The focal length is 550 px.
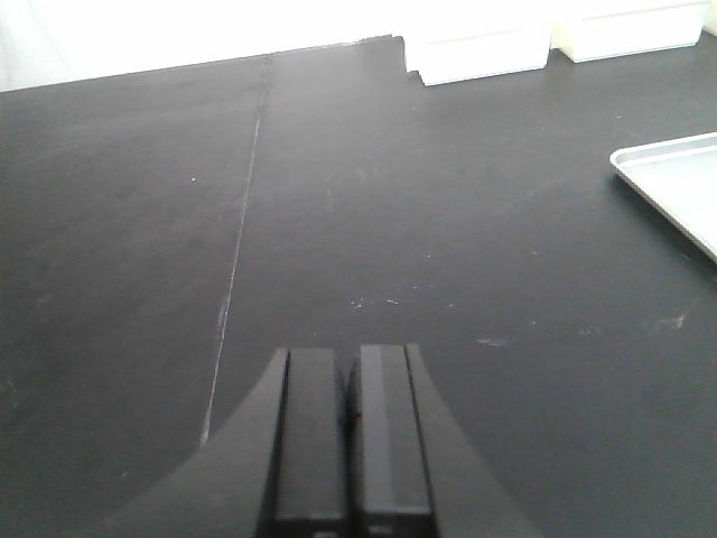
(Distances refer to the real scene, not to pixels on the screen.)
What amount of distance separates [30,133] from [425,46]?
0.45 meters

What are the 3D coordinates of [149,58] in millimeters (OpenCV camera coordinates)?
(-269, -254, 757)

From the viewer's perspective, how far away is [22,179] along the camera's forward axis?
20.99 inches

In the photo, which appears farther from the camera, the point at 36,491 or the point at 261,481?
the point at 36,491

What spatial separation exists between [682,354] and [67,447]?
30.3cm

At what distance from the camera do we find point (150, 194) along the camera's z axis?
476mm

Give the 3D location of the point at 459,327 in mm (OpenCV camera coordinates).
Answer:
(62, 45, 303)

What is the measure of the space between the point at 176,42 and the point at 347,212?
1.566 feet

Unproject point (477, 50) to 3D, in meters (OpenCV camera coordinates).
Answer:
(0.132, -0.196, 0.560)

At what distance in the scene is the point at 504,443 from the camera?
245 millimetres

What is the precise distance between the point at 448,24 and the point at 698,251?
32.0 centimetres

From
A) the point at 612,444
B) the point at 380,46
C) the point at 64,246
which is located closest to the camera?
the point at 612,444

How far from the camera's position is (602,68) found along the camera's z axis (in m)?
0.56

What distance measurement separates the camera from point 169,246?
1.337 feet

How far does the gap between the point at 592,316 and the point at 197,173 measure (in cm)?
34.7

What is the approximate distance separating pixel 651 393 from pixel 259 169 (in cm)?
34.4

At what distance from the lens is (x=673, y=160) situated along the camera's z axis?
1.310 feet

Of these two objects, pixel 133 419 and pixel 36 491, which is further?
pixel 133 419

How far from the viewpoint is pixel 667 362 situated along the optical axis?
0.876ft

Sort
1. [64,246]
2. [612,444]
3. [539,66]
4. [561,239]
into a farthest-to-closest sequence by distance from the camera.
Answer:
[539,66] > [64,246] > [561,239] > [612,444]

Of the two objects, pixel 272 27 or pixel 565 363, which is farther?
pixel 272 27

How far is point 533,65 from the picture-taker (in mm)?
579

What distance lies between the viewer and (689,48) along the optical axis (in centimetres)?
57.3
